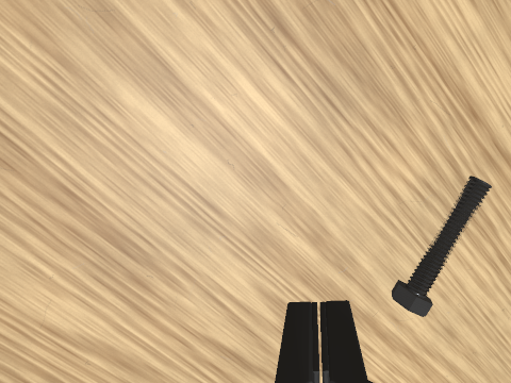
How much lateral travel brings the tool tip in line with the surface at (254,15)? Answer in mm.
left 31 millimeters
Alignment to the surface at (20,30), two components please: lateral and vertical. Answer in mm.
left 136 millimeters; up 83 millimeters
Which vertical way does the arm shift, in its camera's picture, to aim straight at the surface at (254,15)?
up
